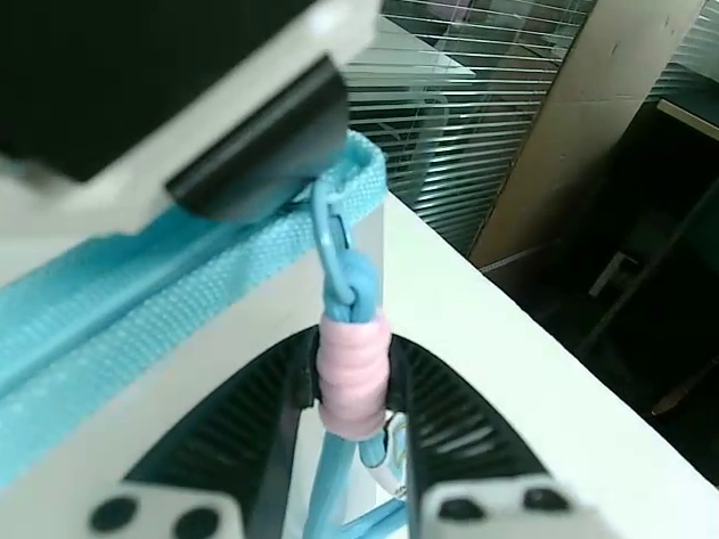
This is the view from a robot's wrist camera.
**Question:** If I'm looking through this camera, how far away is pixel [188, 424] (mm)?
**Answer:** 95 millimetres

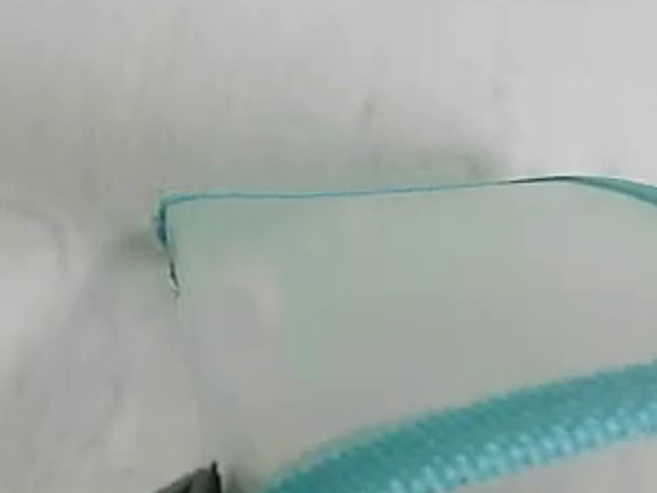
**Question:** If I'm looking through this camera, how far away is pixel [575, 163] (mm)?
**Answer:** 313 millimetres

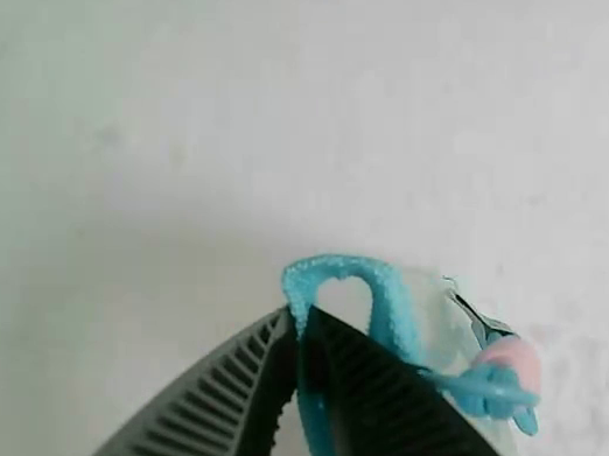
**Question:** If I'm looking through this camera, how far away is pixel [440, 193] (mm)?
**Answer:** 275 millimetres

